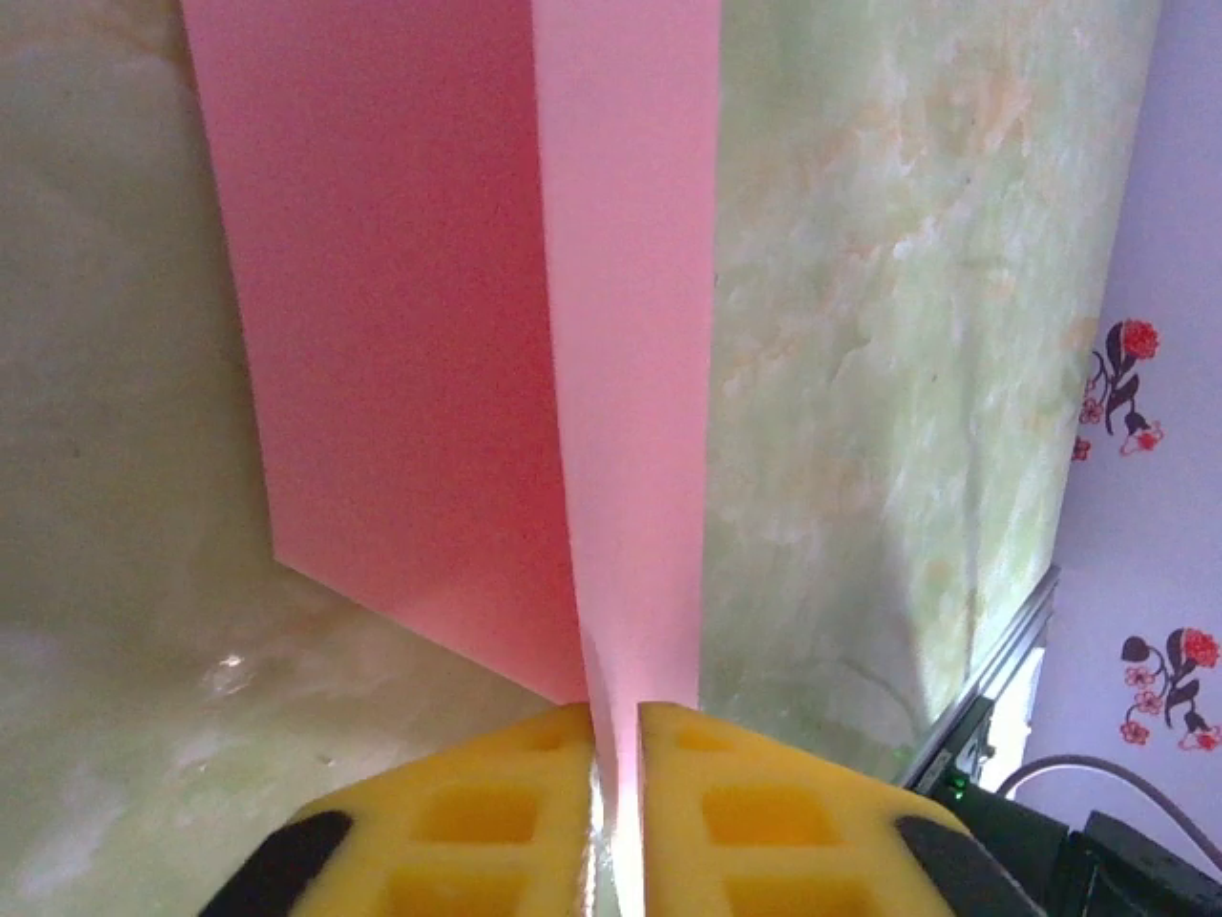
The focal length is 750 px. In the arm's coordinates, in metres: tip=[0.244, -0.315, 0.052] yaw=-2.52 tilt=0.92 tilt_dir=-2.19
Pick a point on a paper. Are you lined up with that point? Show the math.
Paper: pixel (422, 344)
Where the gripper would land if lowered straight down: (428, 603)
Error right in the image ≈ -0.018 m
Error up in the image ≈ 0.044 m
Image right, in the arm's axes = (cos(yaw), sin(yaw)) = (cos(-2.52), sin(-2.52)) = (-0.813, -0.582)
Image up, in the arm's axes = (-sin(yaw), cos(yaw)) = (0.582, -0.813)
Move = error right × image right + error up × image up = -0.018 × (-0.813, -0.582) + 0.044 × (0.582, -0.813) = (0.040, -0.025) m
Target = tip + move = (0.244, -0.315) + (0.040, -0.025) = (0.284, -0.340) m
Distance to move = √(0.040² + (-0.025)²) = 0.047 m
Lined up (within 0.02 m)? 0.047 ≥ 0.02, so no
